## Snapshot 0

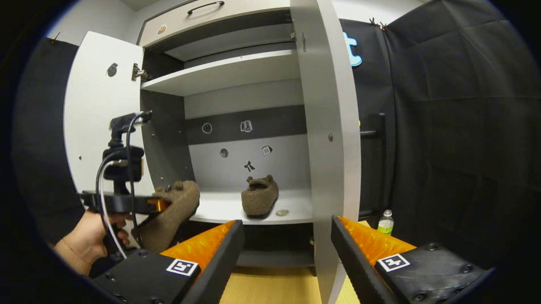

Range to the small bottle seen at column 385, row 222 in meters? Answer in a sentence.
The distance between the lens and the small bottle seen at column 385, row 222 is 0.549 m.
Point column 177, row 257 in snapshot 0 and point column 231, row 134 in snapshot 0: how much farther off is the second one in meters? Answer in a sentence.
Seen from the camera, point column 231, row 134 in snapshot 0 lies further off than point column 177, row 257 in snapshot 0 by about 0.630 m.
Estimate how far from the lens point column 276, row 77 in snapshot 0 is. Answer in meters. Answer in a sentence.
Point column 276, row 77 in snapshot 0 is at a depth of 0.580 m.
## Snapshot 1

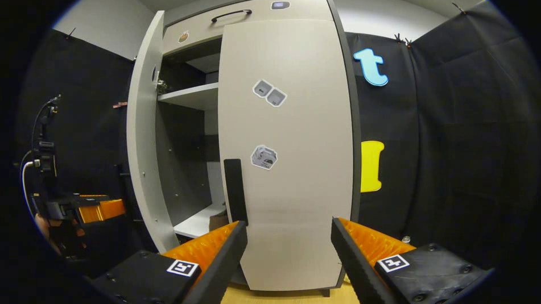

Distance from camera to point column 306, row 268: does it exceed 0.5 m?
No
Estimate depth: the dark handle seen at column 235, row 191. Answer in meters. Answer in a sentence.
The estimated depth of the dark handle seen at column 235, row 191 from the camera is 0.340 m.
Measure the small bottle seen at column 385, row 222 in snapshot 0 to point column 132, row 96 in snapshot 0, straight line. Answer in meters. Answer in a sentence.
The Euclidean distance from the small bottle seen at column 385, row 222 in snapshot 0 to point column 132, row 96 in snapshot 0 measures 0.965 m.
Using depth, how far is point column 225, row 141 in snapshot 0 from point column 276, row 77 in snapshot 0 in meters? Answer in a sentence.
The distance from point column 225, row 141 in snapshot 0 to point column 276, row 77 in snapshot 0 is 0.342 m.
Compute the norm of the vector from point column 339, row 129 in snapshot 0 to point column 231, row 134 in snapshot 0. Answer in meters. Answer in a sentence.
The straight-line distance between point column 339, row 129 in snapshot 0 and point column 231, row 134 in snapshot 0 is 0.614 m.
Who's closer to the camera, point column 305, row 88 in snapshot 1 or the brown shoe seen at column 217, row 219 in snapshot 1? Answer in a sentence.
The nearer to the camera, of point column 305, row 88 in snapshot 1 and the brown shoe seen at column 217, row 219 in snapshot 1, is point column 305, row 88 in snapshot 1.
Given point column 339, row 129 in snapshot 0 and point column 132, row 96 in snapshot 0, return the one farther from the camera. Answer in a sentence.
In terms of distance to the camera, between point column 339, row 129 in snapshot 0 and point column 132, row 96 in snapshot 0 the larger belongs to point column 132, row 96 in snapshot 0.
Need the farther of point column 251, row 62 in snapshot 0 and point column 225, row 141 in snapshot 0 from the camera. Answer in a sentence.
Comparing point column 225, row 141 in snapshot 0 and point column 251, row 62 in snapshot 0, the more distant object is point column 225, row 141 in snapshot 0.
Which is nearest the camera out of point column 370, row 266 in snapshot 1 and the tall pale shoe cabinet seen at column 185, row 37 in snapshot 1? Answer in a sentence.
In the comparison between point column 370, row 266 in snapshot 1 and the tall pale shoe cabinet seen at column 185, row 37 in snapshot 1, the closer to the camera is point column 370, row 266 in snapshot 1.
